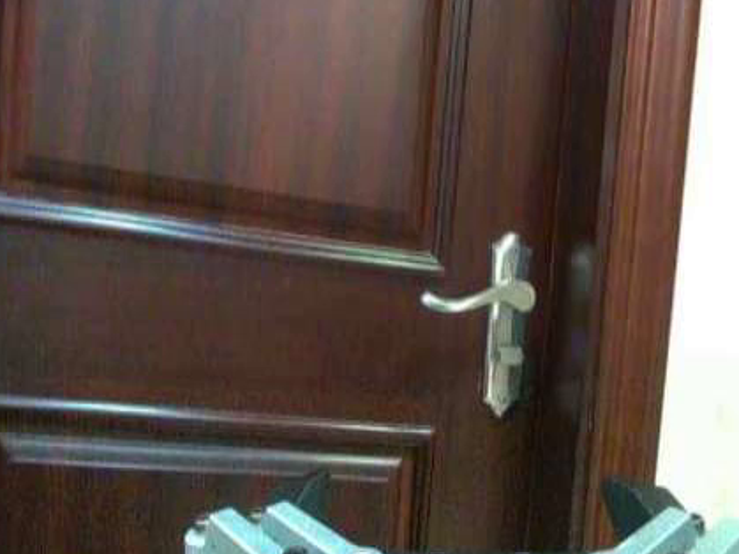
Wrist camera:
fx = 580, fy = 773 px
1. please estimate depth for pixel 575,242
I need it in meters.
Looks like 0.592 m.
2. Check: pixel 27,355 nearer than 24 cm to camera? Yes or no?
no
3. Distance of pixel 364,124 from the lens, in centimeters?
I'd estimate 60.5 cm.
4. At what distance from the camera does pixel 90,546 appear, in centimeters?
It's 59.5 cm away.
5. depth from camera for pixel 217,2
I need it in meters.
0.586 m from the camera.
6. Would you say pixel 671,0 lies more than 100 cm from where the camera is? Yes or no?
no
